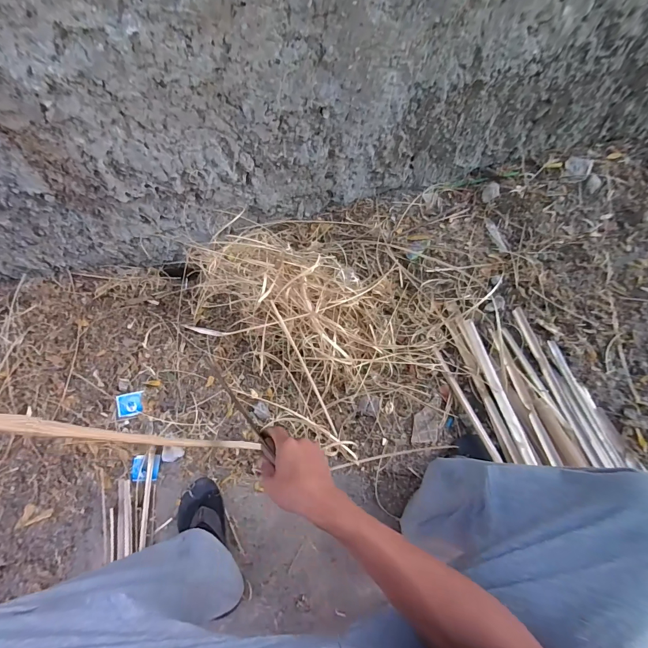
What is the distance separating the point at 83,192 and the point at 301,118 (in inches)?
21.04

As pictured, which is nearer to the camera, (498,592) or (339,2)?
(498,592)

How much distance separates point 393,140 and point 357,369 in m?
0.599

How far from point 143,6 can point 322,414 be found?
2.763ft

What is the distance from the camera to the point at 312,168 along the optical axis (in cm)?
91.5

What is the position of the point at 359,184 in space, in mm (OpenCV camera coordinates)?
(101, -397, 997)

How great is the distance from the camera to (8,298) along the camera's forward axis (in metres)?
0.916

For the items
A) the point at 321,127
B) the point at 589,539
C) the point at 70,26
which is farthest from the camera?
the point at 321,127

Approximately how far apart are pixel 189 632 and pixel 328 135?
95.5 centimetres

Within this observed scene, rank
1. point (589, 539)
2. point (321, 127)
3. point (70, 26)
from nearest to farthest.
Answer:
point (589, 539)
point (70, 26)
point (321, 127)

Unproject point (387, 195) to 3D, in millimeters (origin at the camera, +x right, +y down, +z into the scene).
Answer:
(191, -386, 1055)

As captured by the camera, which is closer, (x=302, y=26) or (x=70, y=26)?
(x=70, y=26)

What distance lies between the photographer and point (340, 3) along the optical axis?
24.75 inches

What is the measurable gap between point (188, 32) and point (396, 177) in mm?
610

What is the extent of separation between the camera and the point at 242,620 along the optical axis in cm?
66.6

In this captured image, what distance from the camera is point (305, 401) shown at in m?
0.863

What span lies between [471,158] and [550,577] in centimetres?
102.9

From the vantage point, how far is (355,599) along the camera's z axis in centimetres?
67.5

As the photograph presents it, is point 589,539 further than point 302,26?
No

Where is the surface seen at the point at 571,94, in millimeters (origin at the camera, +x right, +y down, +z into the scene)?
(659, -611, 947)

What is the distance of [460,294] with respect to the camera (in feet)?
3.169

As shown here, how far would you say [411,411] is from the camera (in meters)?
0.844

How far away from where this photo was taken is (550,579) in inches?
14.54
